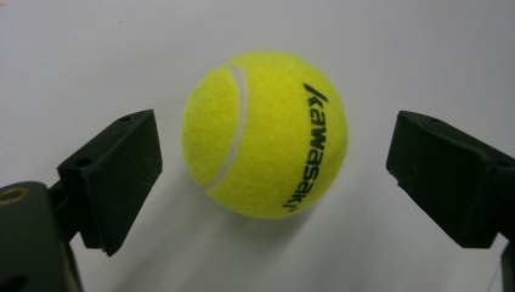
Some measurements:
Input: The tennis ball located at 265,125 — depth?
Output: roughly 7.8 cm
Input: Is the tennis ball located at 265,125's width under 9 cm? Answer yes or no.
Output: yes
